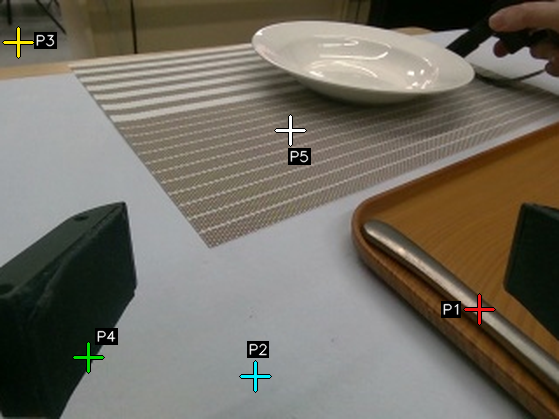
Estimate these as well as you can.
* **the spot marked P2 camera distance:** 143 millimeters
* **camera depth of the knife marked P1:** 164 millimeters
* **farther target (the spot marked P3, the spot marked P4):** the spot marked P3
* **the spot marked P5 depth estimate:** 300 millimeters
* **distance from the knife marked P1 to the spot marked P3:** 3061 millimeters
